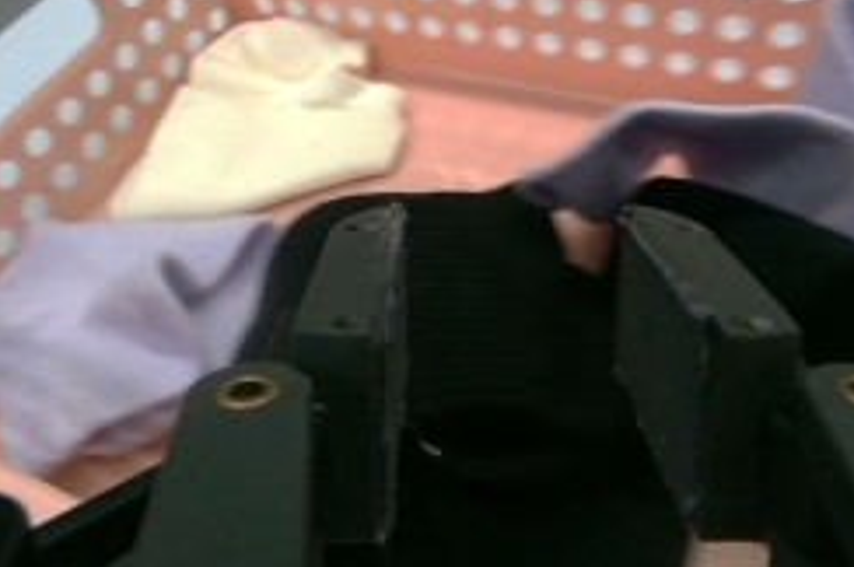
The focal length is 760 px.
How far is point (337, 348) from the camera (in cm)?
7.4
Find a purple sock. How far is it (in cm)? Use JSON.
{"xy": [848, 117], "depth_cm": 15.5}
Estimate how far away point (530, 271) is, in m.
0.173
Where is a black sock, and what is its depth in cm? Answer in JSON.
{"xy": [502, 512], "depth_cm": 14.4}
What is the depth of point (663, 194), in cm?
17.2
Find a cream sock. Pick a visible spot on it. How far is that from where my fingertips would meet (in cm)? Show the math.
Where the fingertips would meet: pixel (513, 274), depth: about 11.2 cm
Cream sock: pixel (260, 127), depth: about 26.6 cm
Ahead = object depth - fingertip depth = 26.6 - 11.2 = 15.4 cm
Right of the fingertips: about -7.6 cm
Down from the fingertips: about -4.2 cm
Straight-line distance = sqrt(ahead^2 + right^2 + down^2) = sqrt(15.4^2 + (-7.6)^2 + (-4.2)^2) = 17.7 cm
